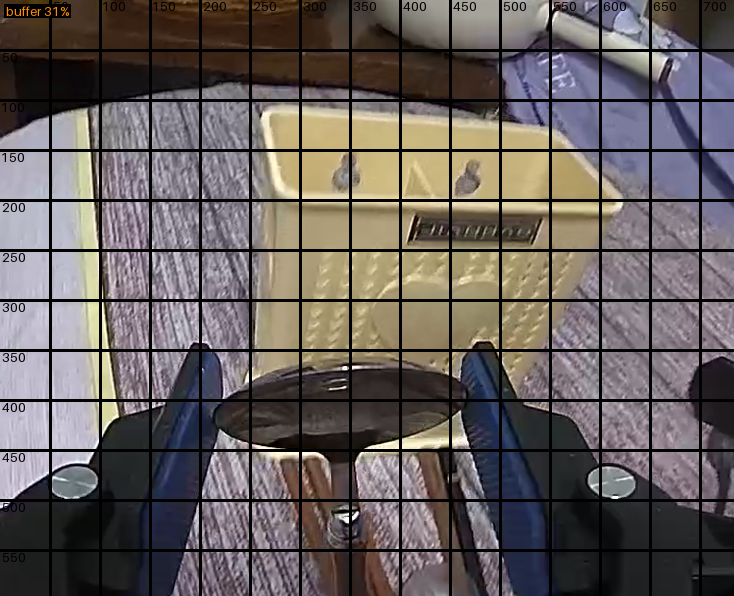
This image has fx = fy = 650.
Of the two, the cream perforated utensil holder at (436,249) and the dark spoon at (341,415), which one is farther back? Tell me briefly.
The cream perforated utensil holder is more distant.
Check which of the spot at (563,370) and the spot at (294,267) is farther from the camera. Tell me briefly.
That's the spot at (563,370).
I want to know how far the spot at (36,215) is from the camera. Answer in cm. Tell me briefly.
40.5 centimeters or so.
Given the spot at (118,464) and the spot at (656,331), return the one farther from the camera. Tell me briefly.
The spot at (656,331), I'd say.
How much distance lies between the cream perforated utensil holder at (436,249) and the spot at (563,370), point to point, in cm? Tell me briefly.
approx 19.6 centimeters
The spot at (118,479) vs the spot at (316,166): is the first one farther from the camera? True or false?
false
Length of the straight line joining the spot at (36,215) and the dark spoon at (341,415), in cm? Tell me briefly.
The distance is about 37.4 centimeters.
